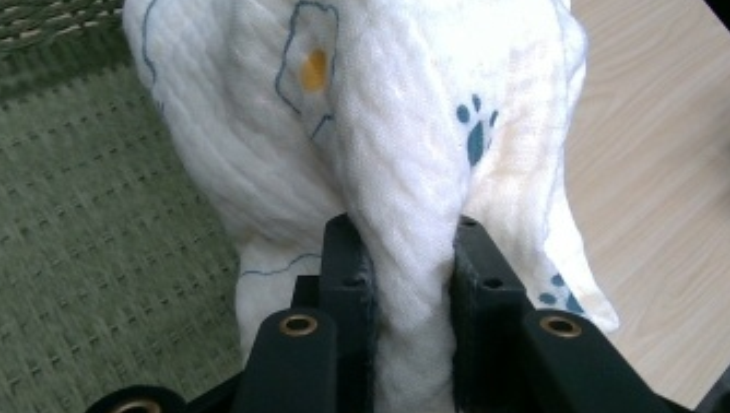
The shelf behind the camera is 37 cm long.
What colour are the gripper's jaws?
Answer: The gripper's jaws are black.
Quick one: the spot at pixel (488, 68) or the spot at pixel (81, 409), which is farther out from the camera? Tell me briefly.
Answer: The spot at pixel (81, 409), I'd say.
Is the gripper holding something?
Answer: Yes, it is holding some fabric between its jaws.
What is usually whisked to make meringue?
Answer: Egg whites and sugar.
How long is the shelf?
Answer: The shelf is 37 cm long.
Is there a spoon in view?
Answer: No, there isn't.
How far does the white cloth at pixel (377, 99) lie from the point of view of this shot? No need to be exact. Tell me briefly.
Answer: 3 inches from the camera.
